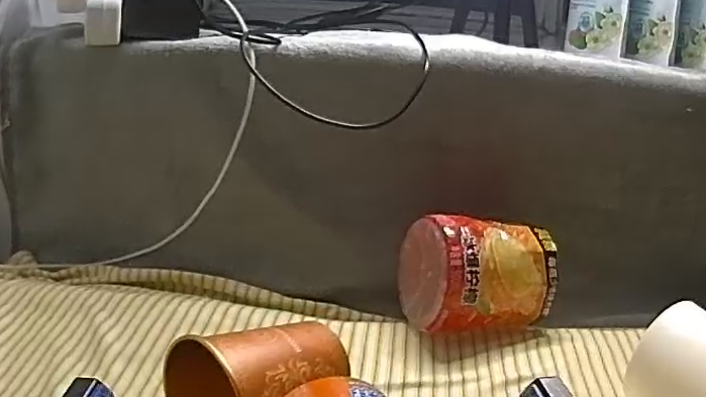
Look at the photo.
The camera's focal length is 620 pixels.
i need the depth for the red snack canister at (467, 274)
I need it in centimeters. It's roughly 40.2 cm from the lens.
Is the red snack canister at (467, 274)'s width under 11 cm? yes
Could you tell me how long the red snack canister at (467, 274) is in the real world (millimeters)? close to 117 mm
